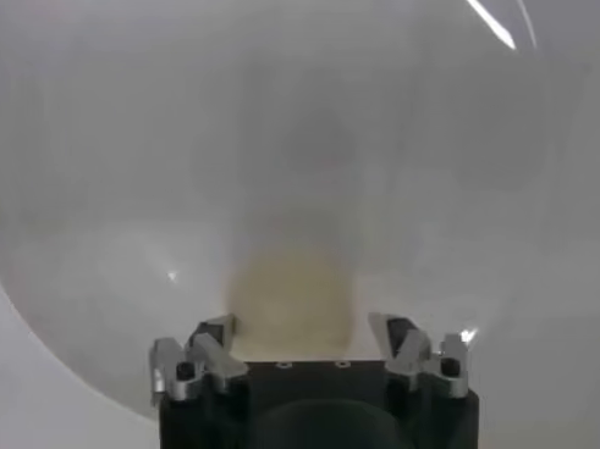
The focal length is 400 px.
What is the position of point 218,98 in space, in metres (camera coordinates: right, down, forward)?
(-0.045, -0.068, 0.217)

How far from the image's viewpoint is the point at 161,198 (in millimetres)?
218

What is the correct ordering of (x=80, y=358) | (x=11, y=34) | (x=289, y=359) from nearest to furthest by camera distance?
(x=11, y=34) < (x=80, y=358) < (x=289, y=359)

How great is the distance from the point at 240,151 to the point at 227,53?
0.171 feet

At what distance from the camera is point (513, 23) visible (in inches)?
8.90

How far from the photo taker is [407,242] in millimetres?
249

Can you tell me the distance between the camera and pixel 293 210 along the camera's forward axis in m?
0.23

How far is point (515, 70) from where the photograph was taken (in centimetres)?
23.3

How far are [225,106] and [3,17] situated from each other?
0.11 m

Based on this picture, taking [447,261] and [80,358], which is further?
[447,261]

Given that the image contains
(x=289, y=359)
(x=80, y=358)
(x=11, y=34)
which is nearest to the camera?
(x=11, y=34)

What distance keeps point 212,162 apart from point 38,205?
0.09m

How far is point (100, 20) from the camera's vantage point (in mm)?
196

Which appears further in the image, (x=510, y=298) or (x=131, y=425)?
(x=510, y=298)

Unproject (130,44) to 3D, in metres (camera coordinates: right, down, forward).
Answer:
(-0.087, -0.092, 0.202)

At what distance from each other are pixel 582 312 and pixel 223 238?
253 millimetres

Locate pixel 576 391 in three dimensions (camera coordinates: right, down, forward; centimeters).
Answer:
(20.2, 12.2, 29.8)

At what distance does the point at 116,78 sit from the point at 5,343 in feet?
0.52

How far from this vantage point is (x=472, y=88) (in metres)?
0.23

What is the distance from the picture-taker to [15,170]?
0.20 meters

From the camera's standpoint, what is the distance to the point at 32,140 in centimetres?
19.7

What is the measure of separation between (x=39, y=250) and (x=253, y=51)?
154 mm
